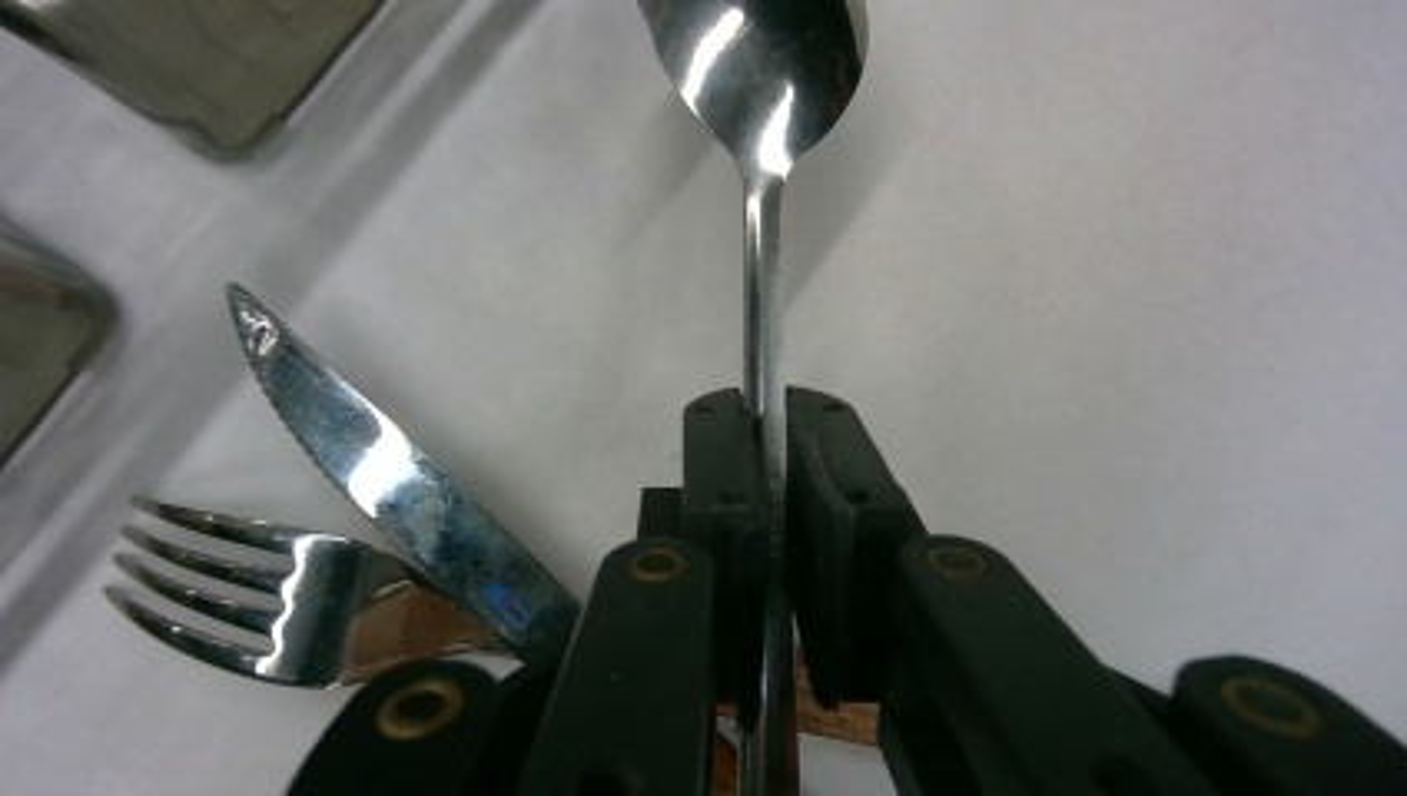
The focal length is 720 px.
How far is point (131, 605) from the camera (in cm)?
12.3
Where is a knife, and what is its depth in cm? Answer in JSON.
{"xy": [423, 509], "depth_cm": 11.9}
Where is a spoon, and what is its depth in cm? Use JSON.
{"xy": [758, 58], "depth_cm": 9.1}
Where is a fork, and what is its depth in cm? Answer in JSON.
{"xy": [340, 615], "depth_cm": 11.6}
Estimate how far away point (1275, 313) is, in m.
0.142
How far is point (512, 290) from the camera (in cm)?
13.7
